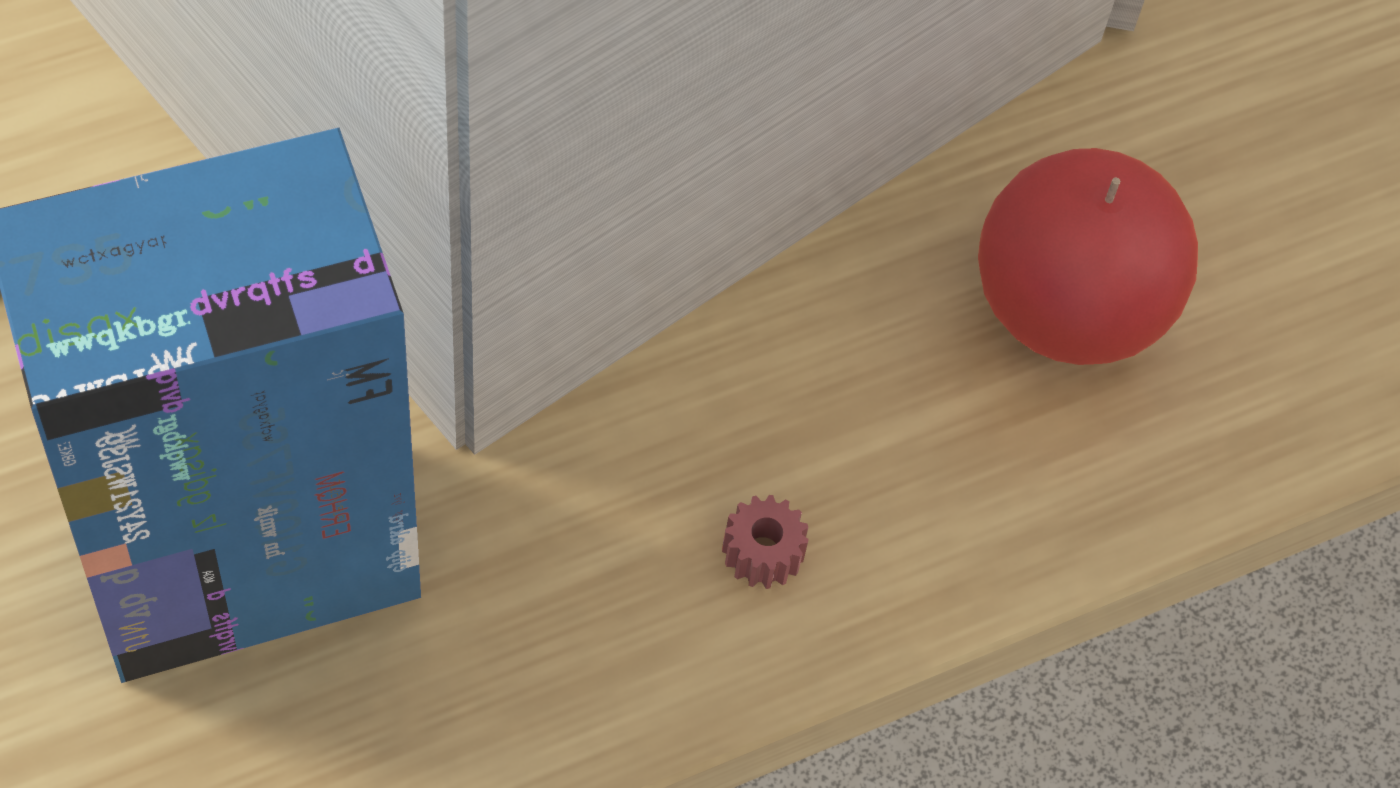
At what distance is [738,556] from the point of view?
0.742m

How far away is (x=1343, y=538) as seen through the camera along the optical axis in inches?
60.18

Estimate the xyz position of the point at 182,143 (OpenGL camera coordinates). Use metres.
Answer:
(-0.172, 0.083, -0.819)

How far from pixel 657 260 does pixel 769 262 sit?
0.069 meters

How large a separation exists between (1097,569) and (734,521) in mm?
115

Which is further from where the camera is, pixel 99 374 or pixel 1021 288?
pixel 1021 288

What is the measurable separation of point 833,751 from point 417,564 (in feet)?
2.449

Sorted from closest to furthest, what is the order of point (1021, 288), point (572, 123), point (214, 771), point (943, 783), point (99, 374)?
point (99, 374), point (572, 123), point (214, 771), point (1021, 288), point (943, 783)

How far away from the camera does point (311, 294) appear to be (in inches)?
23.70

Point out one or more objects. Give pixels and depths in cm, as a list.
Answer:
- gear (767, 526): 75.4 cm

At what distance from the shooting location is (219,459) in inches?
24.84

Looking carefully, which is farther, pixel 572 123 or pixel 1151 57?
pixel 1151 57

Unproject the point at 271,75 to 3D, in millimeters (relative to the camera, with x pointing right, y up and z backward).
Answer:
(-124, 92, -713)

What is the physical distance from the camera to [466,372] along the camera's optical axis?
0.730 metres

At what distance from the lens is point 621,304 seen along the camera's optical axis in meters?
0.760

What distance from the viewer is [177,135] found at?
0.821m

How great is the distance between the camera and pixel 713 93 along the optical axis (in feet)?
2.287

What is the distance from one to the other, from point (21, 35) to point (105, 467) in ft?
0.903
